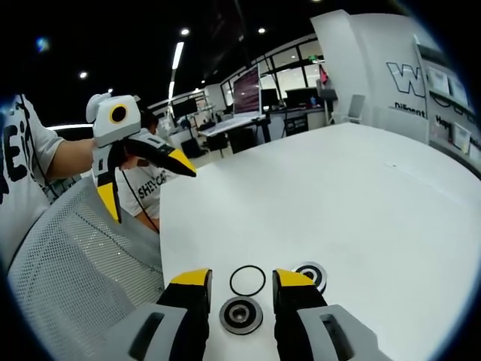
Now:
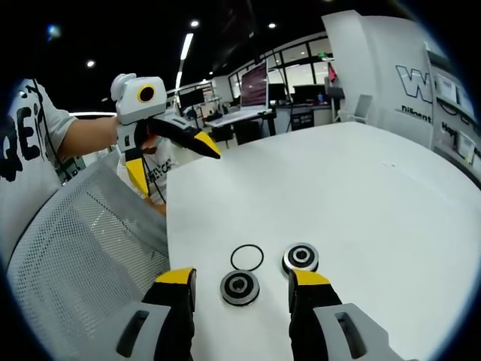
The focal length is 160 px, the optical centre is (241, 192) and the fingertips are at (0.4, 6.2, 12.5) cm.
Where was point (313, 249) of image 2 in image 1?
[320, 268]
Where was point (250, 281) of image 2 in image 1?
[252, 309]
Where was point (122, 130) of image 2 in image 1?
[98, 153]
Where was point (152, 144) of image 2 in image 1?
[131, 164]
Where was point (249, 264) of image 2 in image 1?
[250, 288]
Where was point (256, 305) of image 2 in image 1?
[260, 334]
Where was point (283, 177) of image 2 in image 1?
[281, 186]
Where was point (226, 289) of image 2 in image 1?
[226, 318]
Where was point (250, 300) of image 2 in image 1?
[253, 329]
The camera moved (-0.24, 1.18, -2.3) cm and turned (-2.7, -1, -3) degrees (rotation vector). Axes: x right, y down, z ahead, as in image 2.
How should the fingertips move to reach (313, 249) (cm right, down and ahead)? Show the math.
Match in image 1: (320, 268)
Lens distortion: too large to triangulate
Estimated depth ≈ 16.5 cm
Right of the camera ≈ 8.4 cm
Down from the camera ≈ 6.6 cm
From the fingertips = (right, down, depth) - fingertips = (8.4, 6.6, 16.5) - (0.4, 6.2, 12.5) = (8.0, 0.4, 4.0) cm
Would closing now pinch that exact spot? no
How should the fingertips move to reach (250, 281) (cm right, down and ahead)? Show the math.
Match in image 1: (252, 309)
Lens distortion: too large to triangulate
Estimated depth ≈ 15.0 cm
Right of the camera ≈ 0.9 cm
Down from the camera ≈ 9.4 cm
From the fingertips = (right, down, depth) - fingertips = (0.9, 9.4, 15.0) - (0.4, 6.2, 12.5) = (0.5, 3.2, 2.5) cm
Would closing now pinch that exact spot? no
